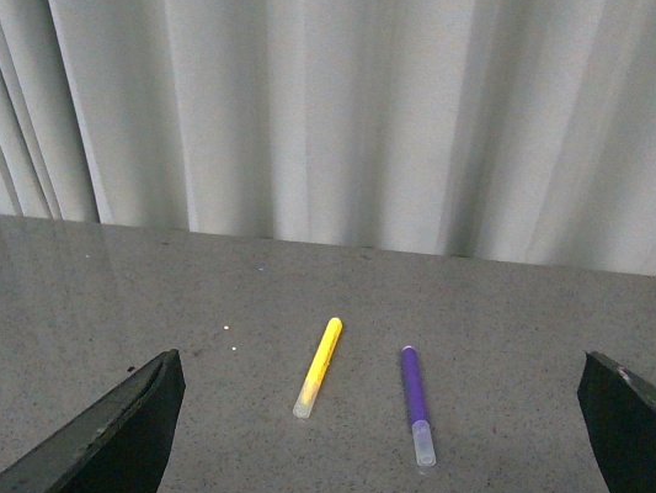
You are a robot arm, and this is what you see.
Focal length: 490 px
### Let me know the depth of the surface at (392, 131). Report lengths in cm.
61.6

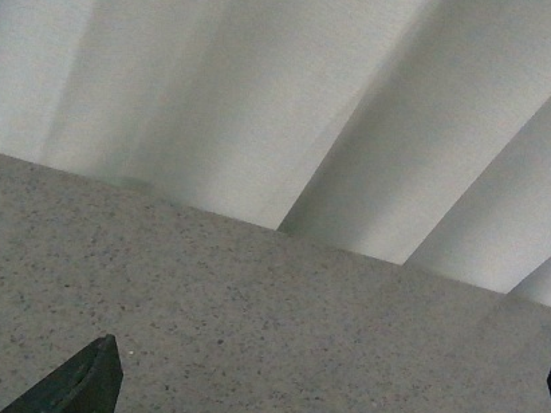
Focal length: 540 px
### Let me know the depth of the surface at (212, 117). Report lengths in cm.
37.4

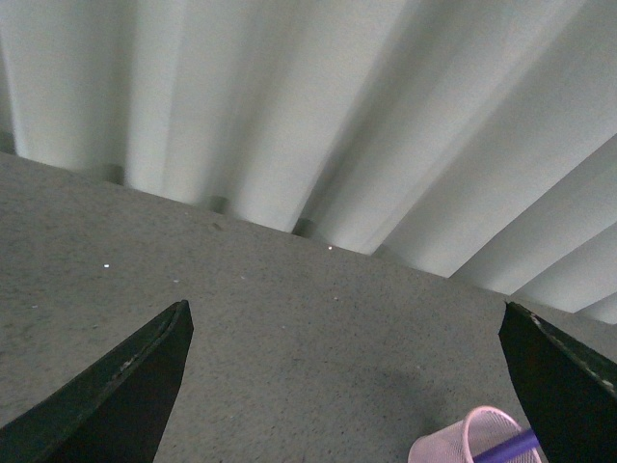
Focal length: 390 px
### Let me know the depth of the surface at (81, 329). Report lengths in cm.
38.0

